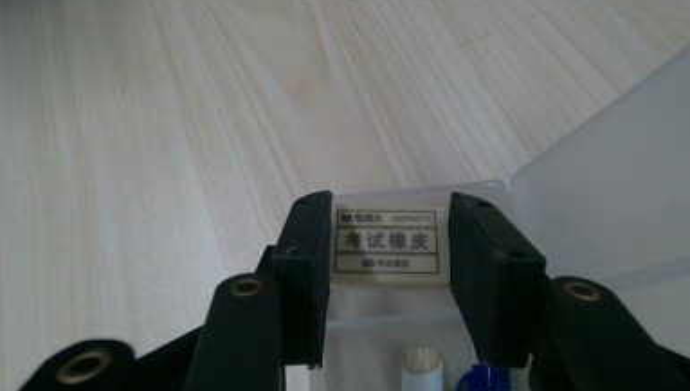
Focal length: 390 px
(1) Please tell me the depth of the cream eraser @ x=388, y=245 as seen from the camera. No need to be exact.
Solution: 4 in
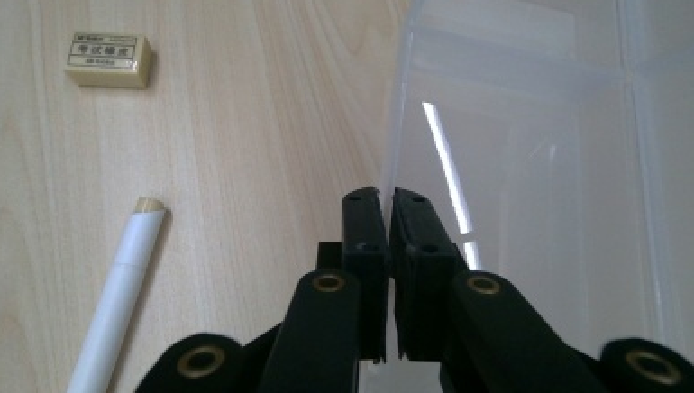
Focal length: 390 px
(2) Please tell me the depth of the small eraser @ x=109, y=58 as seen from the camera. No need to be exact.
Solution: 7 in
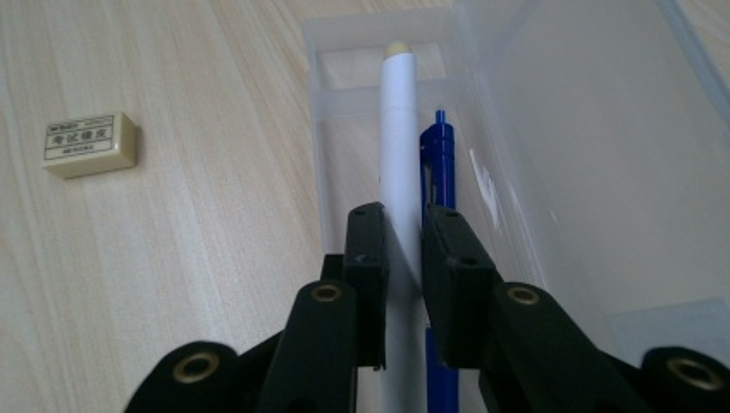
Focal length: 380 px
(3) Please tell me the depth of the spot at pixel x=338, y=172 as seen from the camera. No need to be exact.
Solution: 7 in
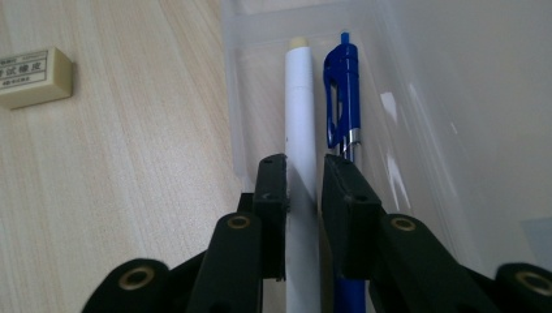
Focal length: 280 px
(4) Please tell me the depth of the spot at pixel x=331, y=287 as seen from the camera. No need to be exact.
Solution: 3 in
